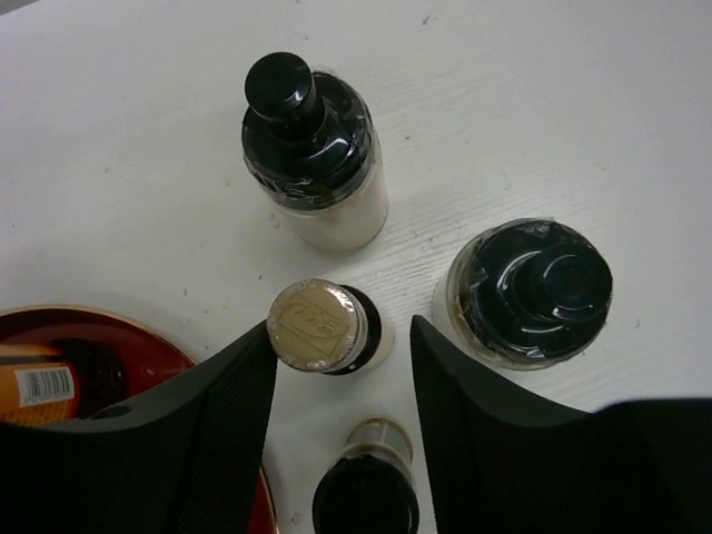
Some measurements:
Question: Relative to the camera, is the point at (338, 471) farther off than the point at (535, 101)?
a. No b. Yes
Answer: a

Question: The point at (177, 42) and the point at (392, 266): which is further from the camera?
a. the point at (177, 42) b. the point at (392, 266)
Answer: a

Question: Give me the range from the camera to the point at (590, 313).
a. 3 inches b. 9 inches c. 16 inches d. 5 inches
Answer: d

